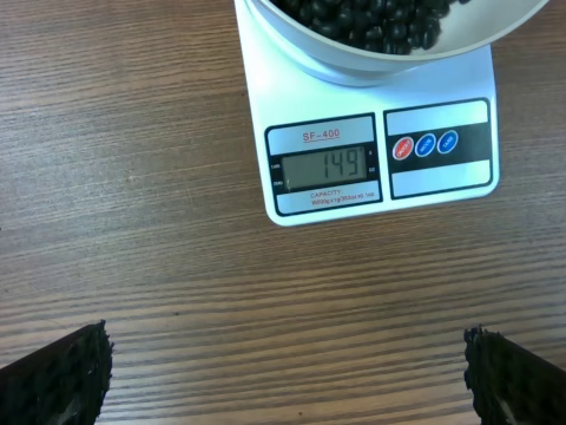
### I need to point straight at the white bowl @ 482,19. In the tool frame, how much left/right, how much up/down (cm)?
Go 9.2cm to the right and 7.6cm up.

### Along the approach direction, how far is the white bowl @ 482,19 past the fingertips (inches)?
Roughly 5.5in ahead of the tips.

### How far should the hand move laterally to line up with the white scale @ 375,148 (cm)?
4.9cm to the right, more or less.

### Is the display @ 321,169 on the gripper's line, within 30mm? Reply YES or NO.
YES

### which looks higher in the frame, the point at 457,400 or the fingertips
In the frame, the fingertips appear higher than the point at 457,400.

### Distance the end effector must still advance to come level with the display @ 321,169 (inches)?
Approx. 6.1in.

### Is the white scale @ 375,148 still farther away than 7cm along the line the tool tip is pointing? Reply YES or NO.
YES

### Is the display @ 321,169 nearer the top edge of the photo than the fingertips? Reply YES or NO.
YES.

